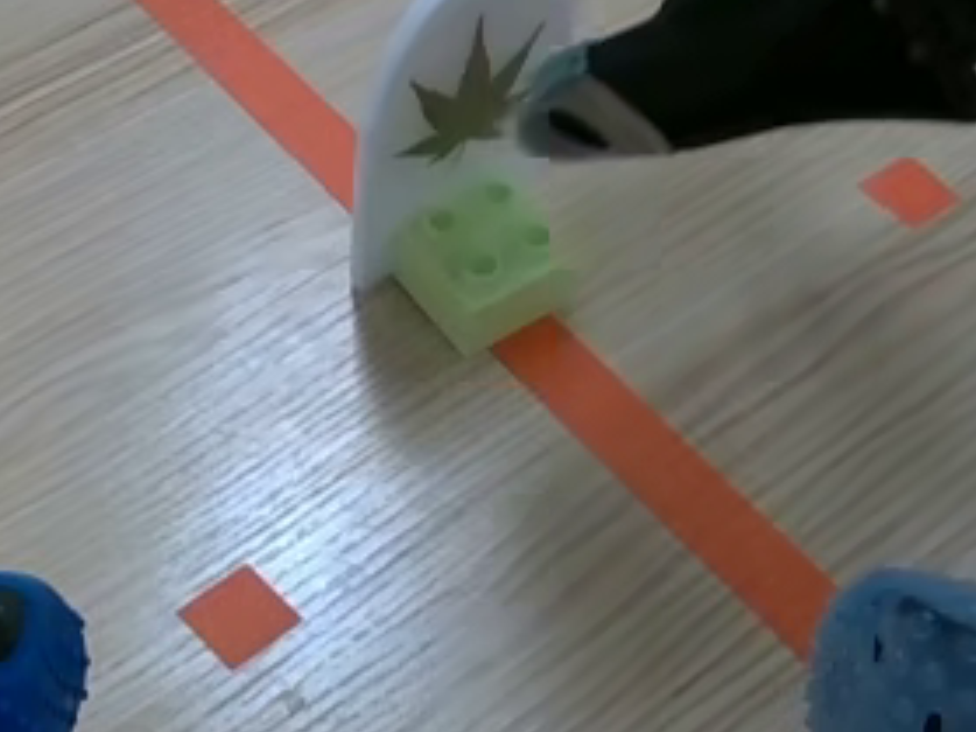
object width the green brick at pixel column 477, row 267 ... 0.035 m.
